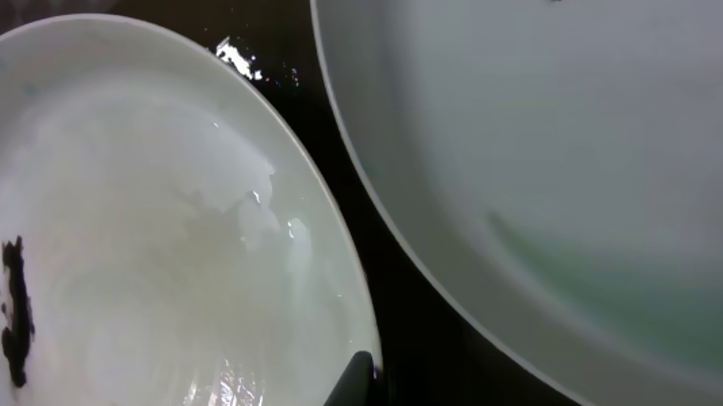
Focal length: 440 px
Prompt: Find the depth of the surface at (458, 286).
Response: It's about 8.8cm away.

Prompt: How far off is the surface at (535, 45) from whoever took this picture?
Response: 9.4cm or so.

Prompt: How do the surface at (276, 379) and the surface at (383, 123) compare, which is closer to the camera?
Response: The surface at (383, 123) is closer.

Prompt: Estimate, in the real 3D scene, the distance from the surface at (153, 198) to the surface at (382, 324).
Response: roughly 7.7cm

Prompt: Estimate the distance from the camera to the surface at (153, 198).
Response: 13.1cm or so.

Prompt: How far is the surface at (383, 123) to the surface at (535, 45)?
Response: I get 3.7cm.

